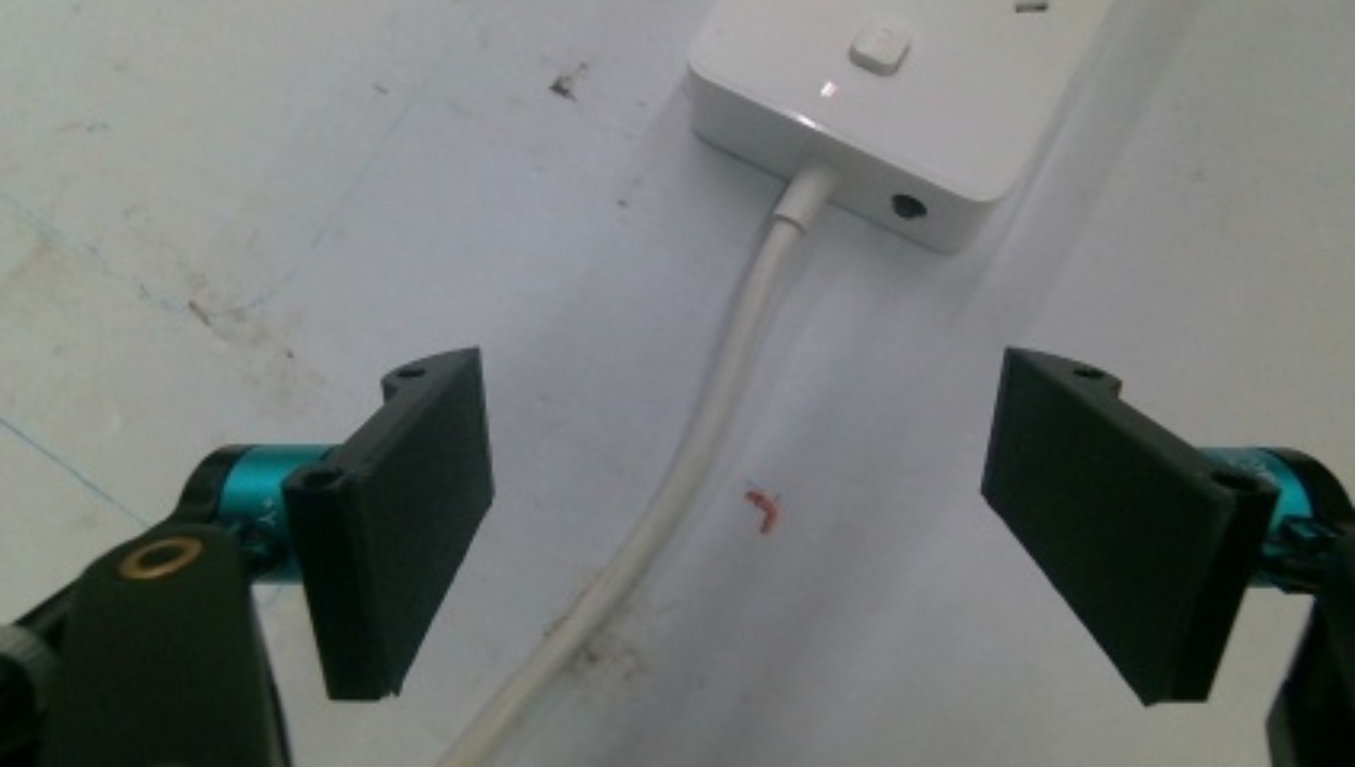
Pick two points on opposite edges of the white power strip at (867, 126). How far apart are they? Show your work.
Physical size: about 8.8 cm
Opposite edges: (695, 126), (1049, 126)
Size in pixels = 1049 - 695 = 354 px
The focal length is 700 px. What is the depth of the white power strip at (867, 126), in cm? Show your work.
Depth = focal length * physical size / size in pixels = 700 * 8.8 / 354 = 17.4 cm
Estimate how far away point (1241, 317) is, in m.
0.175
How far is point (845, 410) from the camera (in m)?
0.179
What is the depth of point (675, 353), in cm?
18.7
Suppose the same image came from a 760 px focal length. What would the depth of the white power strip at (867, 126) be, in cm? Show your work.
Depth = focal length * physical size / size in pixels = 760 * 8.8 / 354 = 18.9 cm
